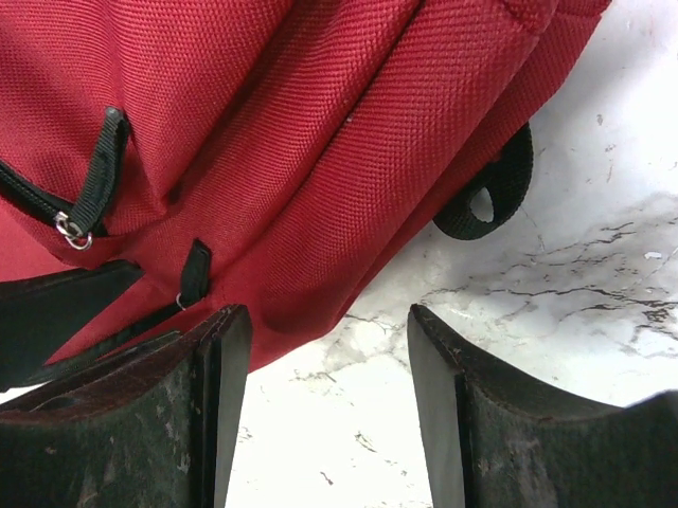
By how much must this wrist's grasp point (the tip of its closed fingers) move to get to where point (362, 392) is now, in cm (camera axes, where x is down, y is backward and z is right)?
(4.2, -5.6, 1.4)

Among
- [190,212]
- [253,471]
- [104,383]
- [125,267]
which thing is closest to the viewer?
[104,383]

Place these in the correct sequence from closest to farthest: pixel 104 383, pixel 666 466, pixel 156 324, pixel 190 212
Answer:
pixel 666 466 < pixel 104 383 < pixel 190 212 < pixel 156 324

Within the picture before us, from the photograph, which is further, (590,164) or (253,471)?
(253,471)

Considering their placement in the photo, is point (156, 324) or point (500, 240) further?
point (156, 324)

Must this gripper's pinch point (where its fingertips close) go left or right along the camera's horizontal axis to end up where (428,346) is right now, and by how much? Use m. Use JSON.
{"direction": "right", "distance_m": 0.025}

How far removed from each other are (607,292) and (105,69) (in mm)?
156

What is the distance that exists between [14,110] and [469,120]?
0.446 feet

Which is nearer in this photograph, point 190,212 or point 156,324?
point 190,212

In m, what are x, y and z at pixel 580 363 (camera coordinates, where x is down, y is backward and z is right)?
(0.035, -0.145, 0.077)

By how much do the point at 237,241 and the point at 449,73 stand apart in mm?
100

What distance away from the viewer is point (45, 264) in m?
0.23

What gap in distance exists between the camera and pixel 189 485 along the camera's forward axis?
9.0cm

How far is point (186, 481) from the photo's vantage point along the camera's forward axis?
89mm

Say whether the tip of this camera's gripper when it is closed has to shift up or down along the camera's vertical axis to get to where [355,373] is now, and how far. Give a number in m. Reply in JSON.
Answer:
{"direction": "down", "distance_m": 0.033}

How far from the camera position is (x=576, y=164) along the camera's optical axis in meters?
0.12

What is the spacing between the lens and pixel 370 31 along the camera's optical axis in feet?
0.28

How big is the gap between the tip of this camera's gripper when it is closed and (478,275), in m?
0.05

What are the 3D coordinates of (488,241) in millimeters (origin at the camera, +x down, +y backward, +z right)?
(-4, -147, 48)

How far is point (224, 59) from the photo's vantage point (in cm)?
10.1

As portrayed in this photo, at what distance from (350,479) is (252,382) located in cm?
7.2

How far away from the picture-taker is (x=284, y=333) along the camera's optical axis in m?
0.17

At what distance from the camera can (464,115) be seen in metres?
0.09

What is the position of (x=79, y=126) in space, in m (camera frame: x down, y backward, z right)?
(-0.040, -0.143, -0.081)

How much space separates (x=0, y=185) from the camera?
0.488 feet

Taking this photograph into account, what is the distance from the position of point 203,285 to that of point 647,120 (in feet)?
0.53
